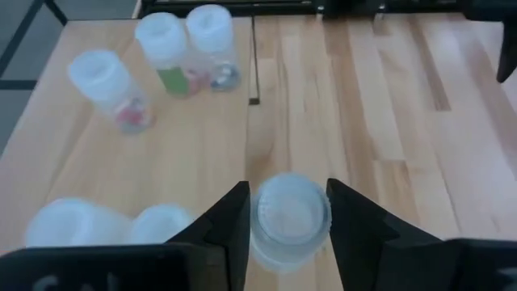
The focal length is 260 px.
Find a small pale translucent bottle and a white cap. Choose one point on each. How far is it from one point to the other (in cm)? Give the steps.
Small pale translucent bottle: pixel (160, 35), depth ≈ 18.9 cm
White cap: pixel (208, 19), depth ≈ 19.9 cm
Difference across the image ≈ 3.7 cm
Depth difference = 19.9 - 18.9 = 1.0 cm
Straight-line distance = sqrt(difference across the image^2 + depth difference^2) = sqrt(3.7^2 + 1.0^2) = 3.8 cm
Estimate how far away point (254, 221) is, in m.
0.10
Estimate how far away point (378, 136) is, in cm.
38.5
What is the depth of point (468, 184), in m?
0.34
